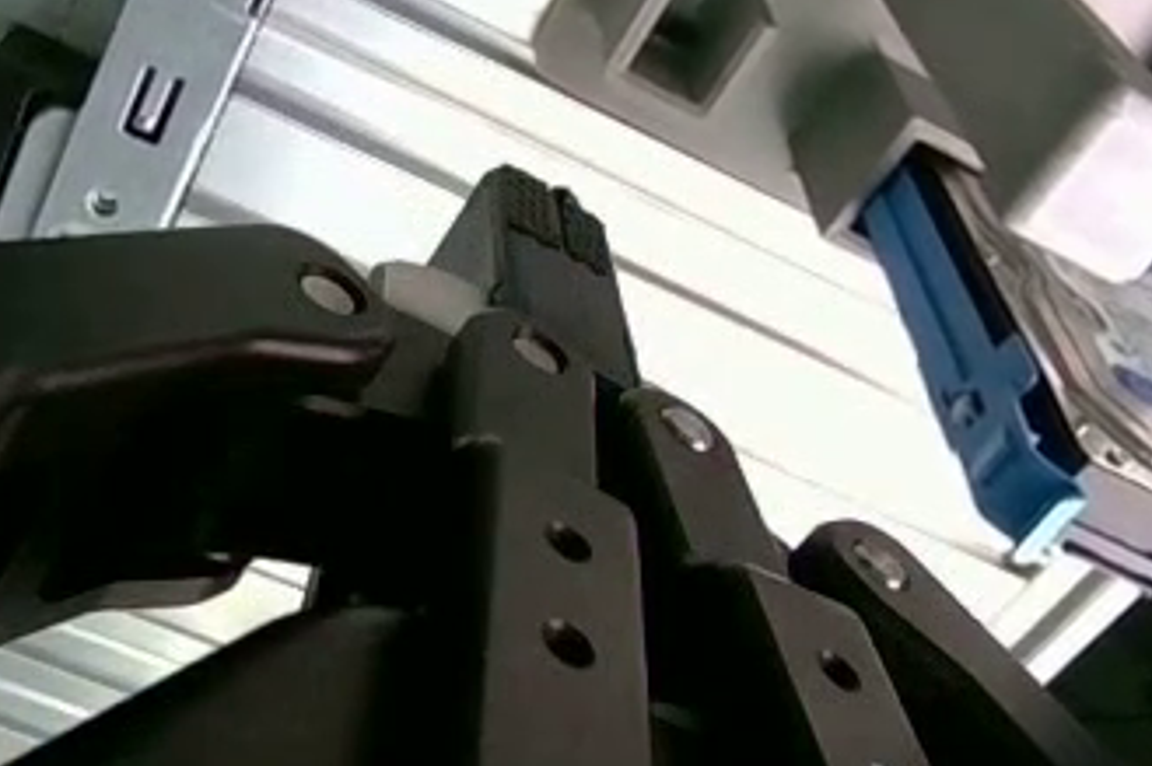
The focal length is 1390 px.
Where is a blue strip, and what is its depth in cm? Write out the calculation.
Position in the image: (978, 376)
Opposite edges: (927, 382), (1025, 343)
Size in the image = √((1025 − 927)² + (382 − 343)²) = 105 px
True size ≈ 2.2 cm
Depth = focal length × true size ÷ size in the image = 1390 × 2.2 ÷ 105 = 29.1 cm
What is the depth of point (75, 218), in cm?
20.0
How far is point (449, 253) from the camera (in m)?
0.164
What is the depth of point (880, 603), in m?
0.114
